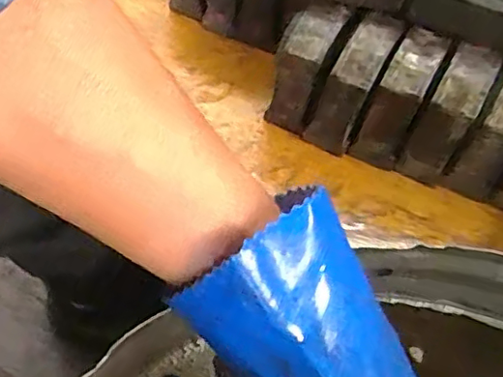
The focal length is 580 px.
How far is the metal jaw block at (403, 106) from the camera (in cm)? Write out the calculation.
Edges: (430, 32), (367, 162)
Real size ≈ 22.7 cm
Size in pixels = √((430 − 367)² + (162 − 32)²) = 144 px
Depth = focal length × real size ÷ size in pixels = 580 × 22.7 ÷ 144 = 91.4 cm
